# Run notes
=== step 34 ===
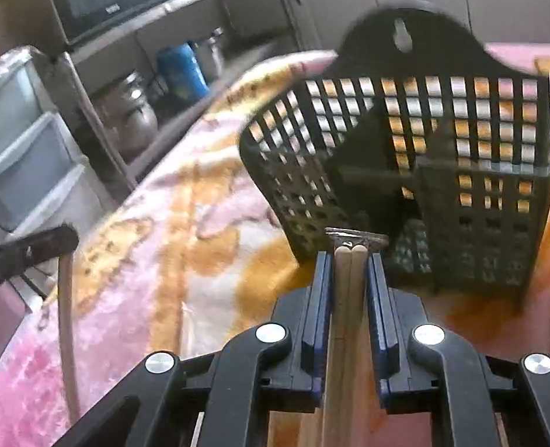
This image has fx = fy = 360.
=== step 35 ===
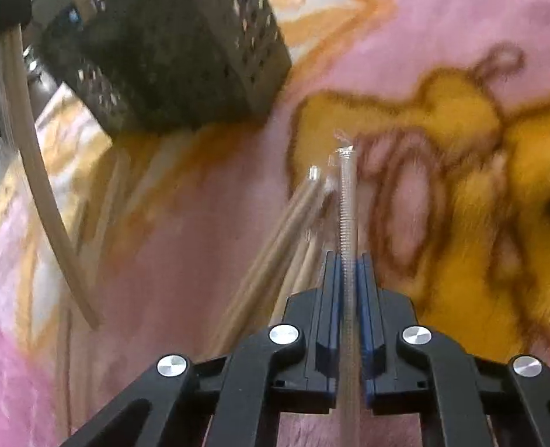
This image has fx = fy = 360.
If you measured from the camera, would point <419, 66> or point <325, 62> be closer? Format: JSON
{"estimate": "point <419, 66>"}
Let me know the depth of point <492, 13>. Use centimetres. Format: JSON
{"estimate_cm": 18.4}
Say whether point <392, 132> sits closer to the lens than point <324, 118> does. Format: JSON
{"estimate": true}
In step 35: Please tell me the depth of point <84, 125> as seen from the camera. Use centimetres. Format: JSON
{"estimate_cm": 35.5}
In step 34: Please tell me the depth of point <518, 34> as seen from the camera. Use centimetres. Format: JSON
{"estimate_cm": 112.5}
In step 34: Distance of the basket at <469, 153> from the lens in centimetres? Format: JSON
{"estimate_cm": 20.3}
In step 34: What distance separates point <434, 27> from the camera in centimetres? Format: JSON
{"estimate_cm": 16.1}
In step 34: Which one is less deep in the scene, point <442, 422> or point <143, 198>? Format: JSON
{"estimate": "point <442, 422>"}
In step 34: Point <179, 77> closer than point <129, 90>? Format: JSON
{"estimate": false}
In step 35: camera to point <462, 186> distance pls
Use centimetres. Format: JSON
{"estimate_cm": 14.0}
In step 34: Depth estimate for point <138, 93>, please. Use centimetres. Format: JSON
{"estimate_cm": 92.6}
